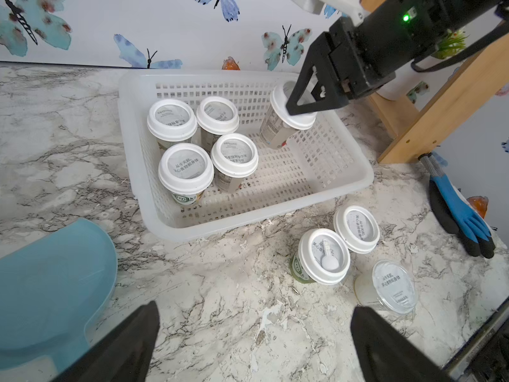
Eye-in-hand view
Prompt: How far does the hand need to go straight ahead to be even with the white basket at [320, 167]?
Response: approximately 32.4 cm

Prompt: Need the left-right offset of the white basket wrt the fingertips.
Response: right by 12.6 cm

Prompt: What lateral offset separates the blue scoop from the gripper's fingertips?
Response: left by 25.4 cm

Prompt: How far are you from the yogurt cup at [186, 166]? Measure from the fingertips.
Response: approximately 21.9 cm

Prompt: How far is the blue scoop beyond where the jaws currently end, along the gripper axis?
Response: approximately 9.3 cm

